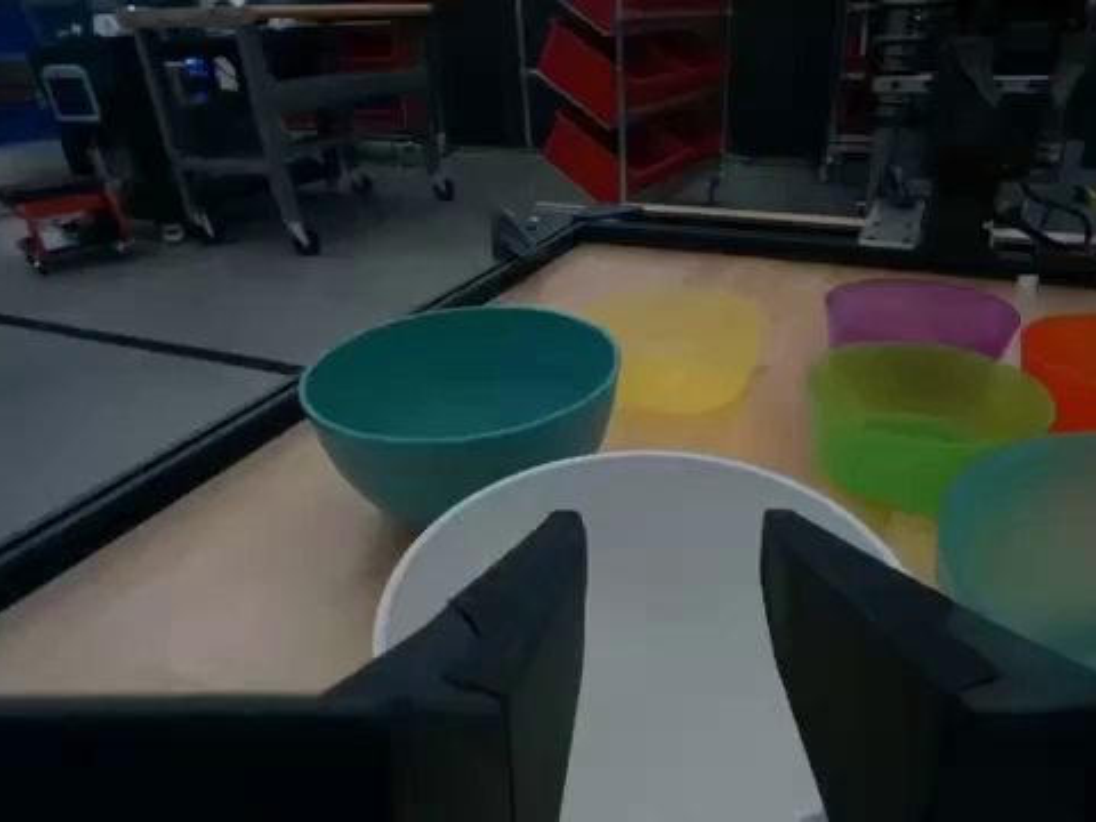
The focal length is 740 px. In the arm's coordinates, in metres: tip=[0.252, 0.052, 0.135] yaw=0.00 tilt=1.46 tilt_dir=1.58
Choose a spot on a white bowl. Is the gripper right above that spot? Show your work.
White bowl: pixel (688, 754)
Spot straight below the gripper: below the picture
Offset right in the picture ~ 0.013 m
Offset up in the picture ~ 0.078 m
Picture right, in the arm's axes = (cos(yaw), sin(yaw)) = (cos(0.00), sin(0.00)) = (1.000, 0.000)
Picture up, in the arm's axes = (-sin(yaw), cos(yaw)) = (0.000, 1.000)
Move = offset right * picture right + offset up * picture up = 0.013 * (1.000, 0.000) + 0.078 * (0.000, 1.000) = (0.013, 0.078) m
New position = tip + move = (0.252, 0.052) + (0.013, 0.078) = (0.265, 0.130) m
Distance to move = sqrt(0.013**2 + 0.078**2) = 0.079 m
Lined up (within 0.02 m)? 0.079 >= 0.02, so no
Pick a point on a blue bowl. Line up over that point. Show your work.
Blue bowl: pixel (460, 396)
Spot straight below the gripper: below the picture
Offset right in the picture ~ -0.099 m
Offset up in the picture ~ 0.284 m
Picture right, in the arm's axes = (cos(yaw), sin(yaw)) = (cos(0.00), sin(0.00)) = (1.000, 0.000)
Picture up, in the arm's axes = (-sin(yaw), cos(yaw)) = (0.000, 1.000)
Move = offset right * picture right + offset up * picture up = -0.099 * (1.000, 0.000) + 0.284 * (0.000, 1.000) = (-0.099, 0.284) m
New position = tip + move = (0.252, 0.052) + (-0.099, 0.284) = (0.153, 0.336) m
Distance to move = sqrt((-0.099)**2 + 0.284**2) = 0.301 m
Lined up before moving (within 0.02 m)? 0.301 >= 0.02, so no
